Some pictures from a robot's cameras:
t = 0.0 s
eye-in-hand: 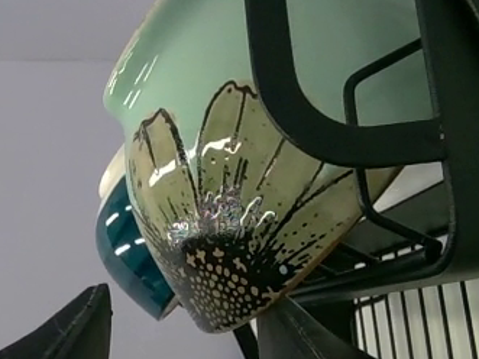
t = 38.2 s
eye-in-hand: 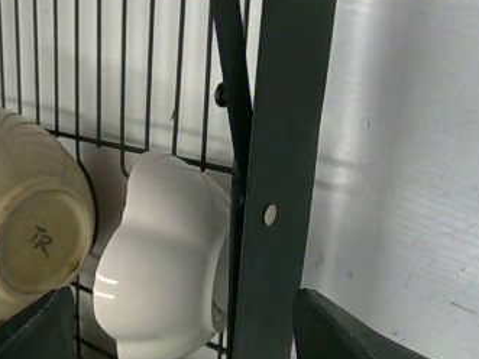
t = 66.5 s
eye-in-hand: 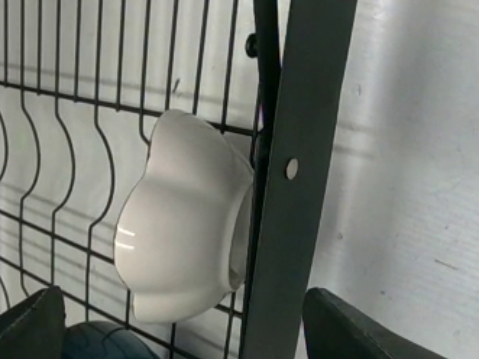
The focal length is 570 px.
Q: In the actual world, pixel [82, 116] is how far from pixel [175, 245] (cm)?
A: Pixel [82, 116] and pixel [175, 245] are 16.0 cm apart.
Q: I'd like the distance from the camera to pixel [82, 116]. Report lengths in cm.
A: The distance between the camera and pixel [82, 116] comes out to 35.8 cm.
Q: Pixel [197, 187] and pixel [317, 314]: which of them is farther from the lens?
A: As for pixel [197, 187] and pixel [317, 314], the farther away is pixel [197, 187].
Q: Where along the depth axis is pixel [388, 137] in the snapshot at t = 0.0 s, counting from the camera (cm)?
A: The distance between the camera and pixel [388, 137] in the snapshot at t = 0.0 s comes out to 9.4 cm.
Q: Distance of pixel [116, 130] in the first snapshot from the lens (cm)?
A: Along the camera's viewing axis, pixel [116, 130] in the first snapshot is 75.1 cm out.
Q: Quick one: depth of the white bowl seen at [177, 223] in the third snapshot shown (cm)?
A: The distance between the camera and the white bowl seen at [177, 223] in the third snapshot shown comes out to 23.2 cm.
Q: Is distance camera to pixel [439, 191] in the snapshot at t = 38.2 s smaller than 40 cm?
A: yes
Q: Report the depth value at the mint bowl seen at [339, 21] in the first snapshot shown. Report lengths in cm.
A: Along the camera's viewing axis, the mint bowl seen at [339, 21] in the first snapshot shown is 12.1 cm out.
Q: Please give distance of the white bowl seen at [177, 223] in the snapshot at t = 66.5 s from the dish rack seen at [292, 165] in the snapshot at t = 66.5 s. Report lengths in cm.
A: The white bowl seen at [177, 223] in the snapshot at t = 66.5 s and the dish rack seen at [292, 165] in the snapshot at t = 66.5 s are 5.2 cm apart.
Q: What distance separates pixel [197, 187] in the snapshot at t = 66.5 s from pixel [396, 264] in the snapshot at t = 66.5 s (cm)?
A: The straight-line distance between pixel [197, 187] in the snapshot at t = 66.5 s and pixel [396, 264] in the snapshot at t = 66.5 s is 9.8 cm.
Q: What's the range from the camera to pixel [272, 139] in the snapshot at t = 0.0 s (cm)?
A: Measured from the camera, pixel [272, 139] in the snapshot at t = 0.0 s is 11.7 cm away.
